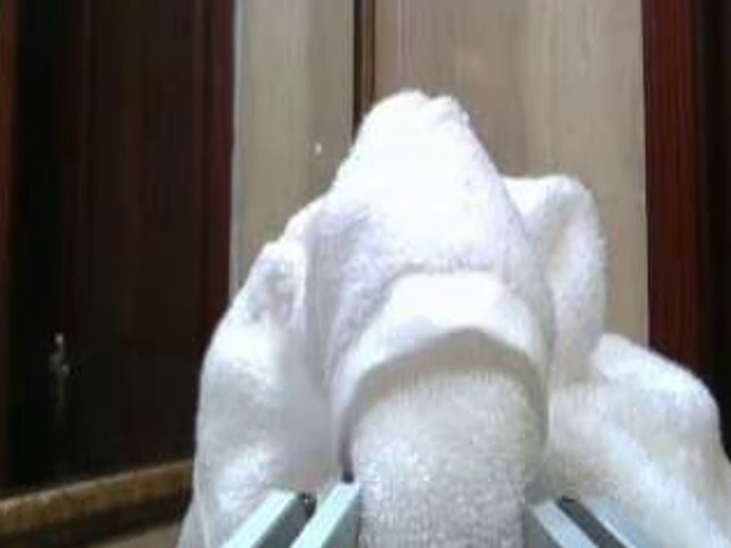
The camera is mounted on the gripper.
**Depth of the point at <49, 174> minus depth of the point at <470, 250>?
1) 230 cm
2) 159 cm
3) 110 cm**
2

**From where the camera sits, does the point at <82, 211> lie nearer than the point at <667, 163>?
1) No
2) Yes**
1

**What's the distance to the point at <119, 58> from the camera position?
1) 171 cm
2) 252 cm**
1

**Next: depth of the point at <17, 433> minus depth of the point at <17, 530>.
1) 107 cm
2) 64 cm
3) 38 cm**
1

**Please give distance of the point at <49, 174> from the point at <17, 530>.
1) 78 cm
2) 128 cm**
2

